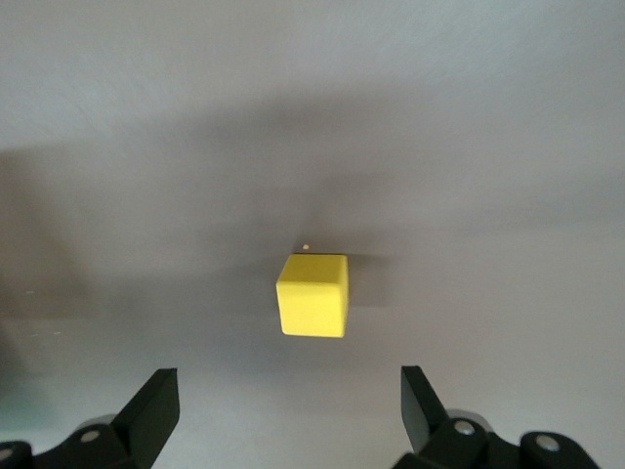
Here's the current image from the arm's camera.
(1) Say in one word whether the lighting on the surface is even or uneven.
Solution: Uneven
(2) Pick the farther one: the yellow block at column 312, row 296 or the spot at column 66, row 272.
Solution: the spot at column 66, row 272
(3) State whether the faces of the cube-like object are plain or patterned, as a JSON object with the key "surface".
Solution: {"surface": "plain"}
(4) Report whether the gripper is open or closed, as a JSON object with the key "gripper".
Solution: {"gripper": "open"}
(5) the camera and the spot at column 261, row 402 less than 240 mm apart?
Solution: no
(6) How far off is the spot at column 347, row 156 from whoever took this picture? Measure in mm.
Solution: 286 mm
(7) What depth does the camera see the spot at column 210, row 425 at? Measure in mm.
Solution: 443 mm
